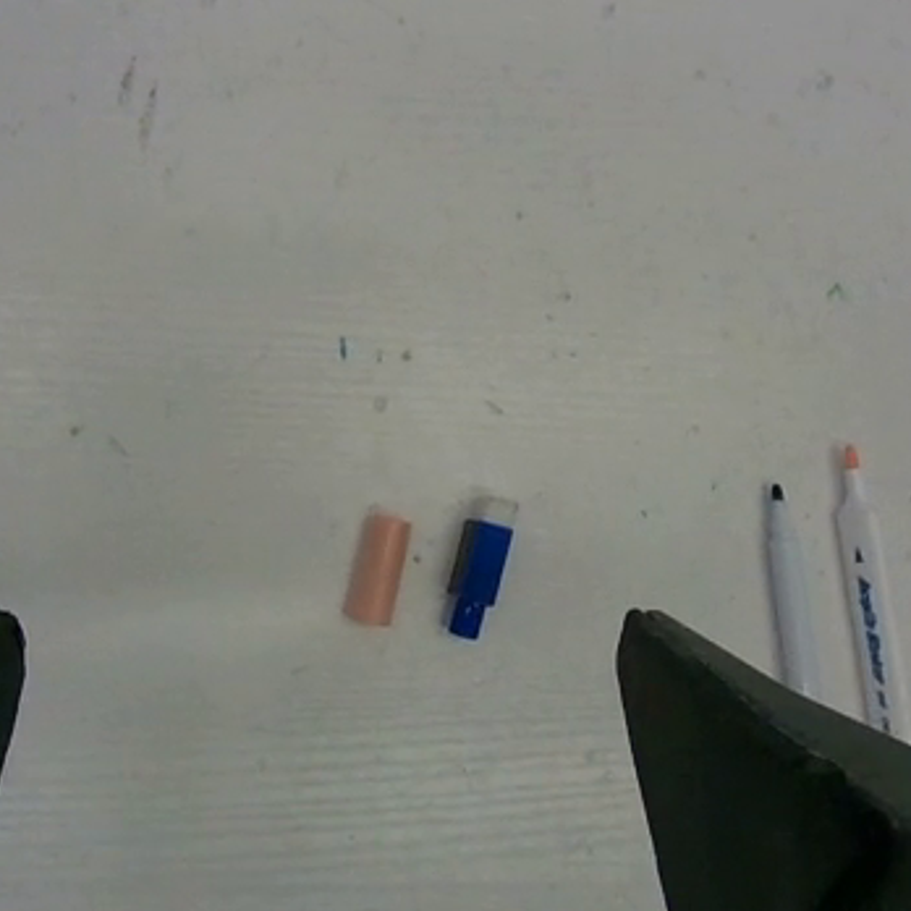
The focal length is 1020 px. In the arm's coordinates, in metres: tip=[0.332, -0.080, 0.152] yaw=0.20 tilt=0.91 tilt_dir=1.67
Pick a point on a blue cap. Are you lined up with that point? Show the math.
Blue cap: pixel (480, 571)
Spot straight below the gripper: (284, 579)
Error right in the image ≈ 0.054 m
Error up in the image ≈ 0.002 m
Image right, in the arm's axes = (cos(yaw), sin(yaw)) = (cos(0.20), sin(0.20)) = (0.980, 0.199)
Image up, in the arm's axes = (-sin(yaw), cos(yaw)) = (-0.199, 0.980)
Move = error right * image right + error up * image up = 0.054 * (0.980, 0.199) + 0.002 * (-0.199, 0.980) = (0.053, 0.013) m
New position = tip + move = (0.332, -0.080) + (0.053, 0.013) = (0.385, -0.067) m
Distance to move = sqrt(0.053^2 + 0.013^2) = 0.055 m
Lined up (within 0.02 m)? 0.055 >= 0.02, so no
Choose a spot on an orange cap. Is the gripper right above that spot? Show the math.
Orange cap: pixel (375, 566)
Spot straight below the gripper: (284, 579)
Error right in the image ≈ 0.025 m
Error up in the image ≈ 0.003 m
Image right, in the arm's axes = (cos(yaw), sin(yaw)) = (cos(0.20), sin(0.20)) = (0.980, 0.199)
Image up, in the arm's axes = (-sin(yaw), cos(yaw)) = (-0.199, 0.980)
Move = error right * image right + error up * image up = 0.025 * (0.980, 0.199) + 0.003 * (-0.199, 0.980) = (0.024, 0.008) m
New position = tip + move = (0.332, -0.080) + (0.024, 0.008) = (0.356, -0.072) m
Distance to move = sqrt(0.024^2 + 0.008^2) = 0.025 m
Lined up (within 0.02 m)? 0.025 >= 0.02, so no
